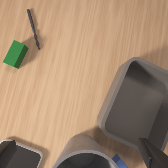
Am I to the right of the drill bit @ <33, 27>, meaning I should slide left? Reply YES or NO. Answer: YES
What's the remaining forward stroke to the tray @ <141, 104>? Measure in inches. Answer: 5.6in
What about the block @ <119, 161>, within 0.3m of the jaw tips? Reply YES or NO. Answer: YES
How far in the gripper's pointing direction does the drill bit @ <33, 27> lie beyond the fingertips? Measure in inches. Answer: 7.0in
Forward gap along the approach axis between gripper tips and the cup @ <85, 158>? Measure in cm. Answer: 10.2cm
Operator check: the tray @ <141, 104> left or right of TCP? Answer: right
